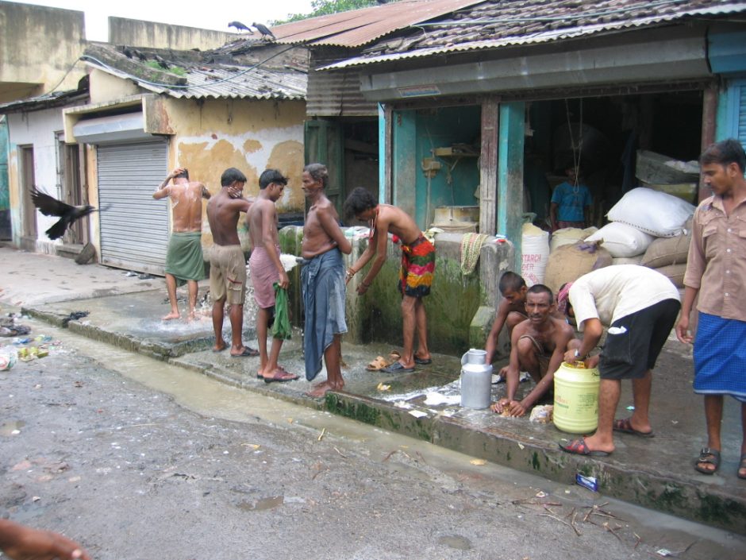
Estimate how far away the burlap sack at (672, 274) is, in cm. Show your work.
Edge pixels: (655, 268), (686, 268)
Real span ≈ 28.0 cm
Apparent span = 686 - 655 = 31 px
Focal length ≈ 720 px
Depth = focal length × real span / apparent span = 720 × 28.0 / 31 = 650.3 cm
